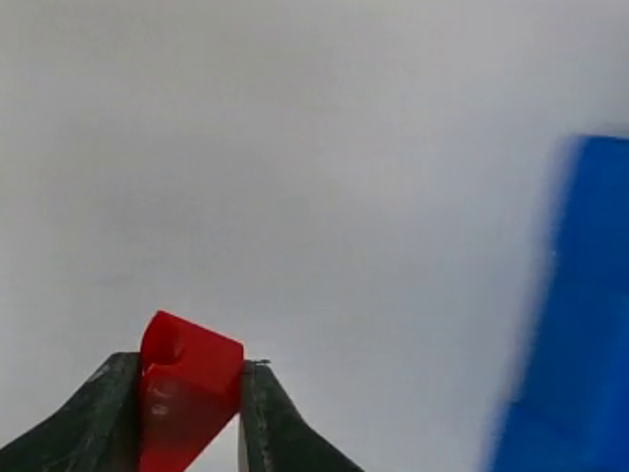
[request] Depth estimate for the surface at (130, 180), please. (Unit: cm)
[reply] 27.2 centimeters
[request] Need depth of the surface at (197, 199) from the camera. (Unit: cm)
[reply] 28.6 centimeters
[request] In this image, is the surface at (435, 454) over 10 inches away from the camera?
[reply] yes
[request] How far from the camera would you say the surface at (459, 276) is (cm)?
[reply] 35.5 centimeters
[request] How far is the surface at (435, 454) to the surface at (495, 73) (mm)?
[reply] 186 millimeters
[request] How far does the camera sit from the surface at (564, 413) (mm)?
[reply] 334 millimeters
